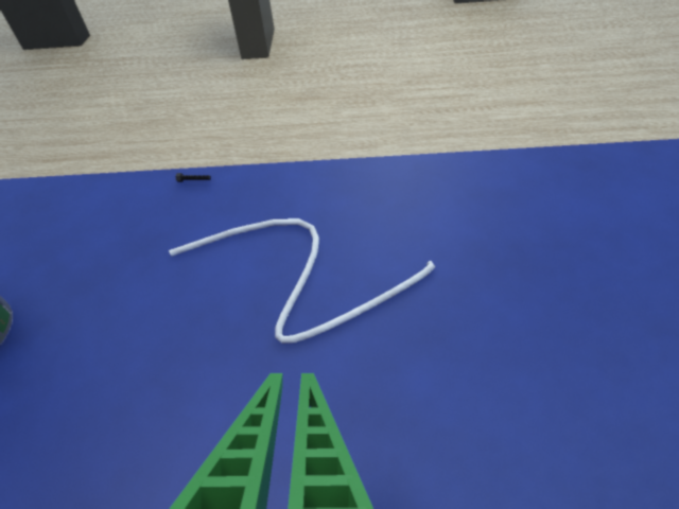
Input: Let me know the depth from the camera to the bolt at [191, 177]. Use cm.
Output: 41.7cm
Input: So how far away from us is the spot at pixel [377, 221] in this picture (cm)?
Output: 37.1cm
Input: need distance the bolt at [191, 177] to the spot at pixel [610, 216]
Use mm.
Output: 358mm
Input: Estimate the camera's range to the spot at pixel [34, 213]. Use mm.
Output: 405mm
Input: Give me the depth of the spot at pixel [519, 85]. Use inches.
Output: 86.6in
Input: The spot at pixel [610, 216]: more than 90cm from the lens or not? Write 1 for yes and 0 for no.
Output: 0
